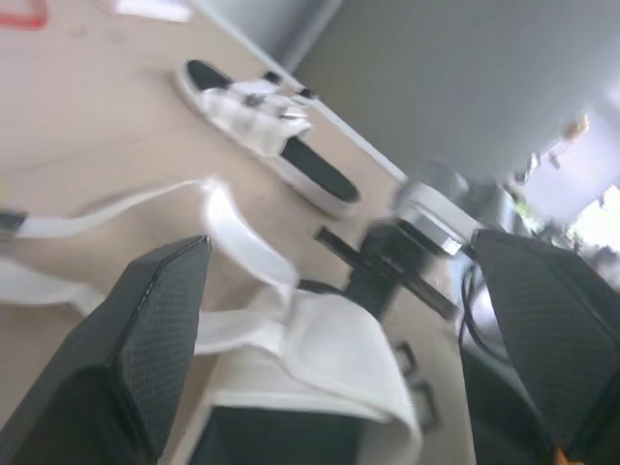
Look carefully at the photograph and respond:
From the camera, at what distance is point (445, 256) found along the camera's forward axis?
26.1cm

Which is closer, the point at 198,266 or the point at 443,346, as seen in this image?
the point at 198,266

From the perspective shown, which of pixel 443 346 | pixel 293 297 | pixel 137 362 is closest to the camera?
pixel 137 362

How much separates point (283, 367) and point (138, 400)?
0.13 metres

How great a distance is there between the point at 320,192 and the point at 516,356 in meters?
0.36

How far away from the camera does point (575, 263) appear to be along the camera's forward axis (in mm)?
72

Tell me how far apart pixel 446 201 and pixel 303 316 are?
11.9 centimetres

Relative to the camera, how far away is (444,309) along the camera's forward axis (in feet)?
0.93

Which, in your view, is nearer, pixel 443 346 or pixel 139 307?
pixel 139 307

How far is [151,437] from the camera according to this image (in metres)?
0.06

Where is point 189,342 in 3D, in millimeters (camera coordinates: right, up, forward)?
(-27, -25, 85)

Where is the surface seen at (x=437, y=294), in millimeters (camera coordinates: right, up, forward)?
(94, -50, 285)

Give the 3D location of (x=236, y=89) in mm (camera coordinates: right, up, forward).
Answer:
(-83, 153, 422)

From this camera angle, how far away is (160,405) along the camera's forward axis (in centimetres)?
6.7

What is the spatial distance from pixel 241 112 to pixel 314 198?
0.12 metres

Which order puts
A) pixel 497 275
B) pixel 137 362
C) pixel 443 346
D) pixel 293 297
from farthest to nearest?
1. pixel 443 346
2. pixel 293 297
3. pixel 497 275
4. pixel 137 362

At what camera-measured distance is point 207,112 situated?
0.42 m

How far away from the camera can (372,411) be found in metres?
0.17

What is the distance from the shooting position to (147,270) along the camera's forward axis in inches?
2.79

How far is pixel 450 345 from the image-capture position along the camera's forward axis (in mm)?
435

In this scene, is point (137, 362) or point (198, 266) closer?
point (137, 362)
